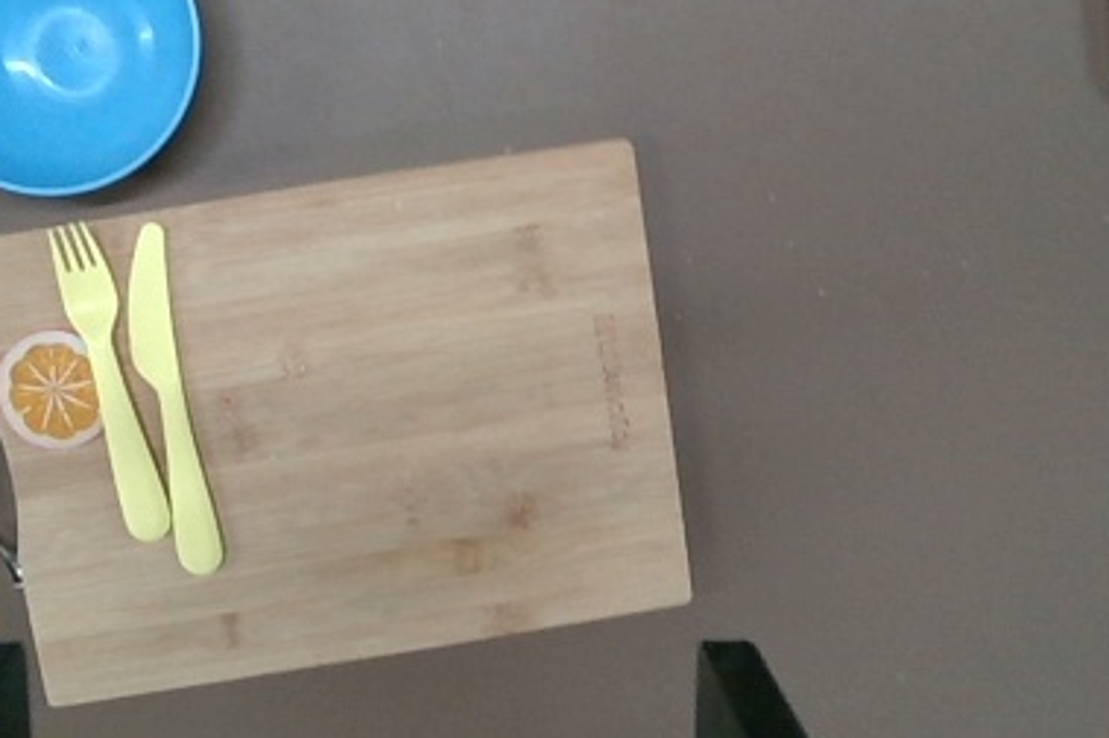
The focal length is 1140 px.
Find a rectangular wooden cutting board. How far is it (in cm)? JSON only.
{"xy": [373, 414], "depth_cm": 55.9}
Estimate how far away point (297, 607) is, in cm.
56.8
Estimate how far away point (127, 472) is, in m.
0.550
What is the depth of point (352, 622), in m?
0.570
